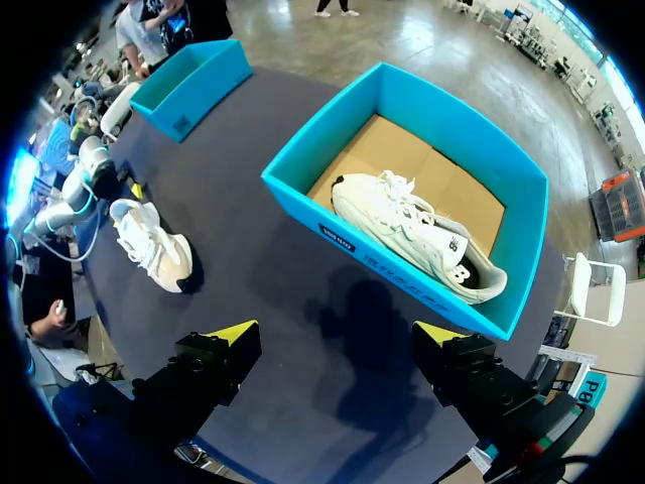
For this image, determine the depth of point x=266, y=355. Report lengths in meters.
0.321

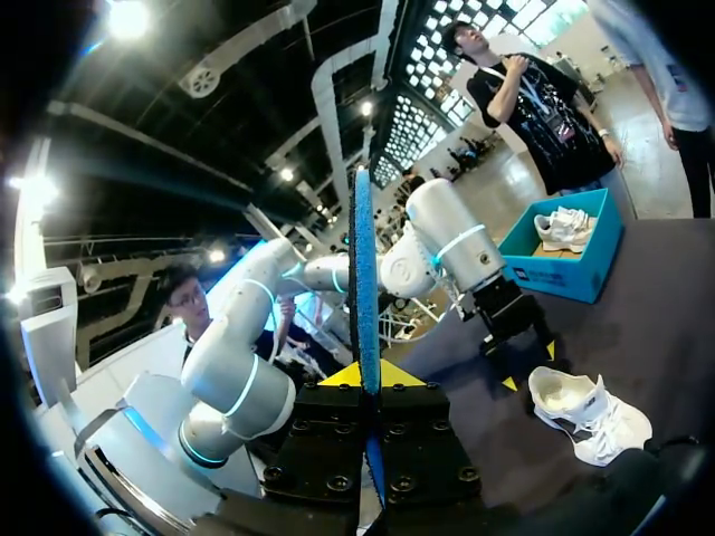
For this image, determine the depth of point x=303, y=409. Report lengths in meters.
0.074

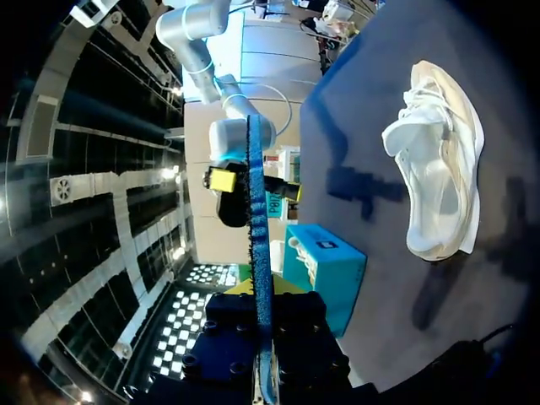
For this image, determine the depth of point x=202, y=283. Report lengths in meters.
7.455

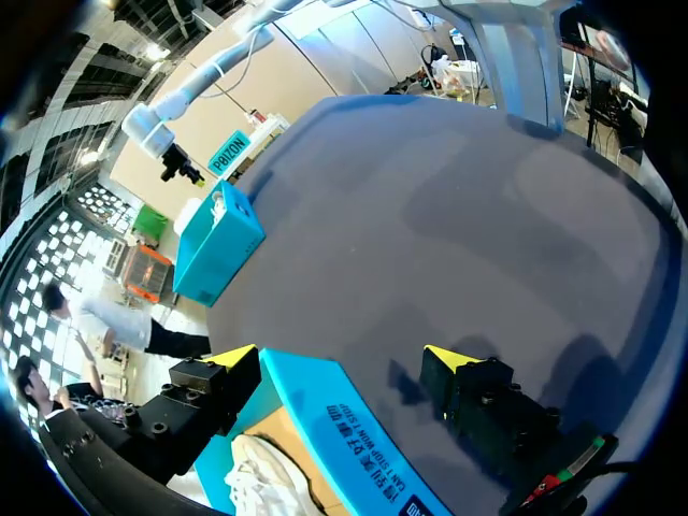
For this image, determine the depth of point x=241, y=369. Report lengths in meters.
0.089

